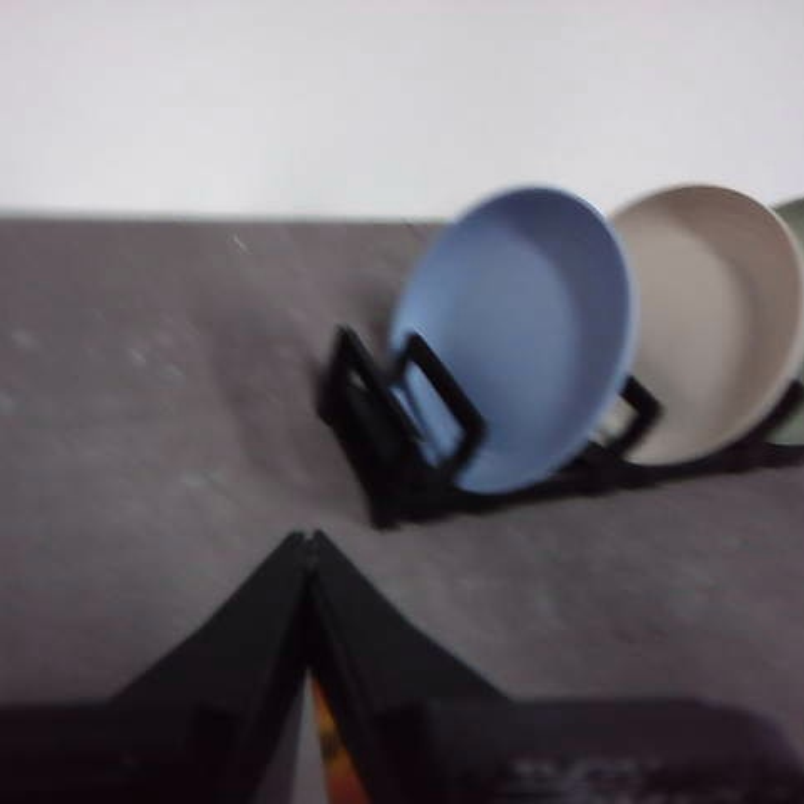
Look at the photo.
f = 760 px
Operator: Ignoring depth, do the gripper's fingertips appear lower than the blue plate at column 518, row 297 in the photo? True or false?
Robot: true
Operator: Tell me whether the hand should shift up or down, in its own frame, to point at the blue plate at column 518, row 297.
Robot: down
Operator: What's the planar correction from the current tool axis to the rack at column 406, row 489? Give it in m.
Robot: right 0.061 metres / down 0.144 metres
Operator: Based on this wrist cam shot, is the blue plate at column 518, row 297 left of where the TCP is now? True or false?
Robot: false
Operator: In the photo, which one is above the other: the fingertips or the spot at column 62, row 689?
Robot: the fingertips
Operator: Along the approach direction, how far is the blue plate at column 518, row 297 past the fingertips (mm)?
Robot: around 403 millimetres
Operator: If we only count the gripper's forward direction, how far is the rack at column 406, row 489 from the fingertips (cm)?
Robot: around 31.6 centimetres
